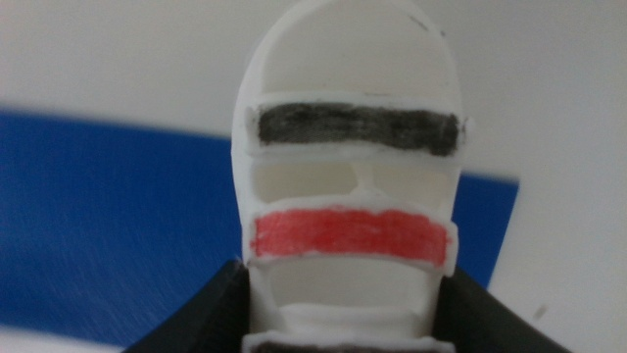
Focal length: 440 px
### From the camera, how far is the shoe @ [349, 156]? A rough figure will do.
3 inches

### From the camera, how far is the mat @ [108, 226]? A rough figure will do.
7 inches

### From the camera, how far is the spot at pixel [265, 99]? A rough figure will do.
3 inches

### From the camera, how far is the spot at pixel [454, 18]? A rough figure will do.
6 inches

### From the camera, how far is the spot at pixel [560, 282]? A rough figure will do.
7 inches

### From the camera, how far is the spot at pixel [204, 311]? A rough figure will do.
3 inches

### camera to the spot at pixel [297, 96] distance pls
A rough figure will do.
3 inches

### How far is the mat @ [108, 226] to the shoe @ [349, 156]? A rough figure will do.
5 inches

